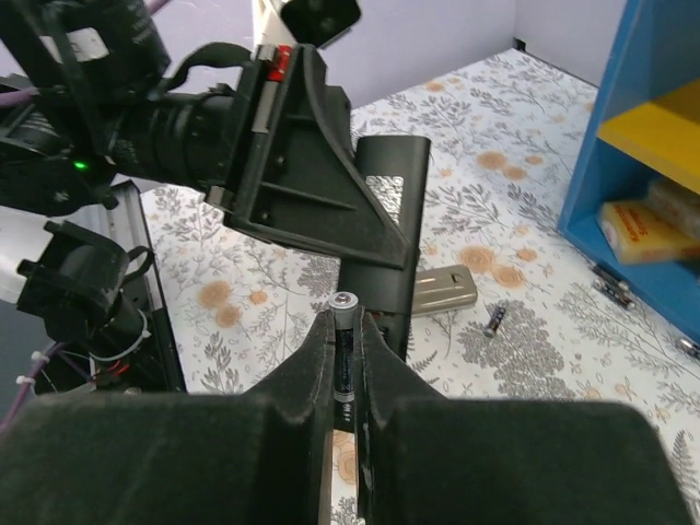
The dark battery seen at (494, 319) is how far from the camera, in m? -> Approx. 0.419 m.
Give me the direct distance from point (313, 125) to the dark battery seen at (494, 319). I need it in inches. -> Approx. 11.3 in.
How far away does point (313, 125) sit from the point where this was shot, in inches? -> Approx. 8.5 in.
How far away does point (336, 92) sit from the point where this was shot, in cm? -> Approx. 25.1 cm.
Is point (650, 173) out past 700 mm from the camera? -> No.
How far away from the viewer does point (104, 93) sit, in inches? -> Approx. 8.9 in.
